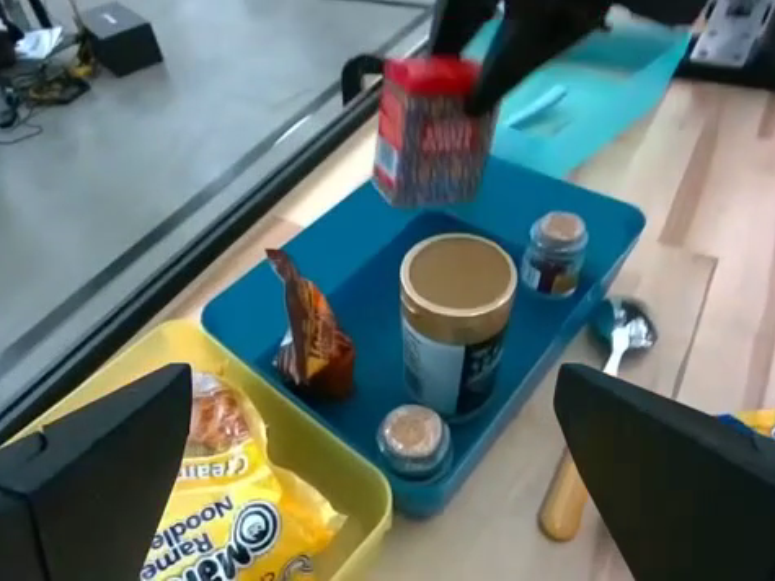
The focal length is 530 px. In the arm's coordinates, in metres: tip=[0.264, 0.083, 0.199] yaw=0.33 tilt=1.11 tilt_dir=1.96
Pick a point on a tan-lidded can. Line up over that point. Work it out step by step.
Tan-lidded can: pixel (457, 310)
Spot straight below the gripper: below the image
Gap right in the image ≈ 0.039 m
Gap up in the image ≈ 0.108 m
Image right, in the arm's axes = (cos(yaw), sin(yaw)) = (cos(0.33), sin(0.33)) = (0.946, 0.324)
Image up, in the arm's axes = (-sin(yaw), cos(yaw)) = (-0.324, 0.946)
Move = gap right × image right + gap up × image up = 0.039 × (0.946, 0.324) + 0.108 × (-0.324, 0.946) = (0.002, 0.115) m
New position = tip + move = (0.264, 0.083) + (0.002, 0.115) = (0.266, 0.198) m
Distance to move = √(0.002² + 0.115²) = 0.115 m
Lined up before moving (within 0.02 m)? 0.115 ≥ 0.02, so no
